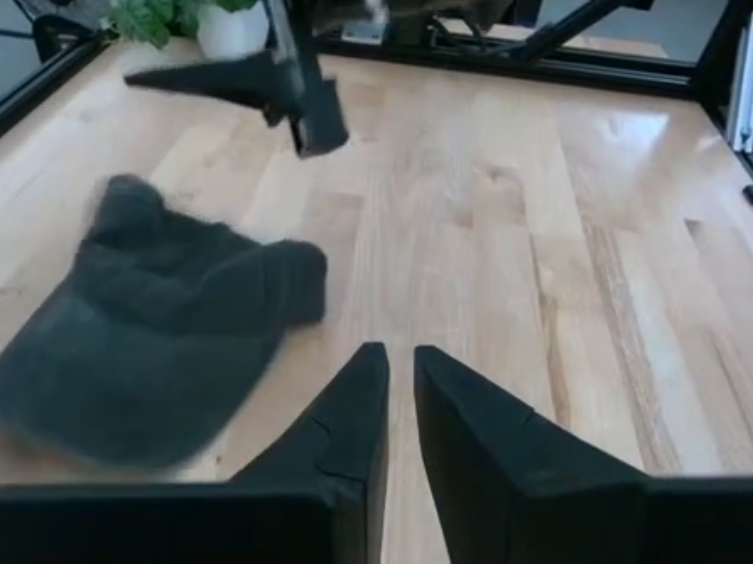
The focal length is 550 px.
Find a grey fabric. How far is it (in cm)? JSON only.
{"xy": [119, 384], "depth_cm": 30.3}
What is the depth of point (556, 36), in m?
0.65
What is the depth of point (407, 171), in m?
0.51
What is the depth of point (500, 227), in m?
0.46
